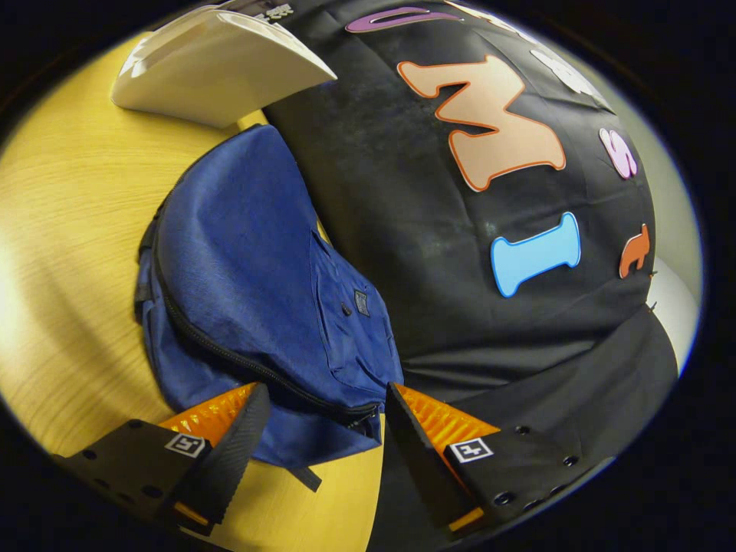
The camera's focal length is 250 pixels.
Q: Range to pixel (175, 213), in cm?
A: 9.6
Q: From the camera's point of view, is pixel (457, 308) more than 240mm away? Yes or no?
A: Yes.
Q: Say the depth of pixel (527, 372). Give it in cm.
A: 63.2
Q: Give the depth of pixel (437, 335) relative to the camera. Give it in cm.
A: 58.7
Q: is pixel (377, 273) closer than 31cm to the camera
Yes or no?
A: No.
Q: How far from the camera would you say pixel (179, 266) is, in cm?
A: 9.2
